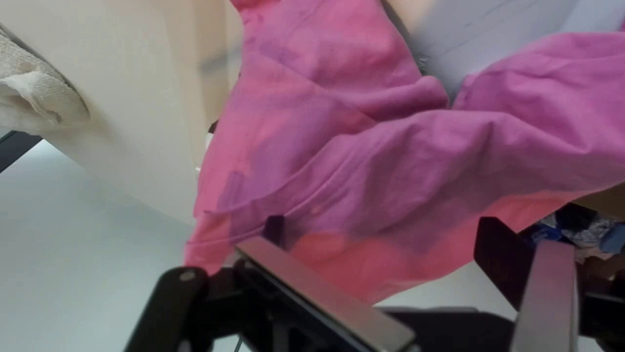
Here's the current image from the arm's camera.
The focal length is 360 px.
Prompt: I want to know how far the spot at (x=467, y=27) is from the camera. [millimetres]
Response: 213 millimetres

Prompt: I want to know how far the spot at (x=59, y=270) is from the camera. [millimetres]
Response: 1018 millimetres

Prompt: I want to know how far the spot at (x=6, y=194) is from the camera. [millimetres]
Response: 1177 millimetres

